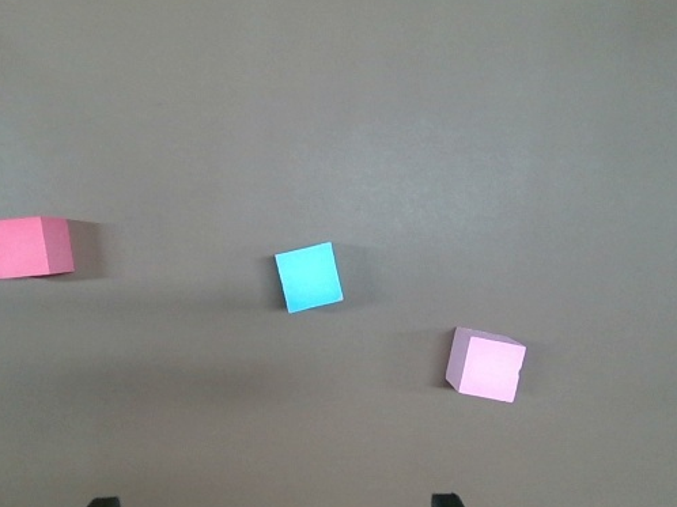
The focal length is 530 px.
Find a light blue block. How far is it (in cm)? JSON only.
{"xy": [307, 268], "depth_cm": 53.1}
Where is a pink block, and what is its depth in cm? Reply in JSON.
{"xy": [25, 246], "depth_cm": 52.0}
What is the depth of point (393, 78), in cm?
56.1
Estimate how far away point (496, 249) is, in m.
0.587
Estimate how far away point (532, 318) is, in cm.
59.8
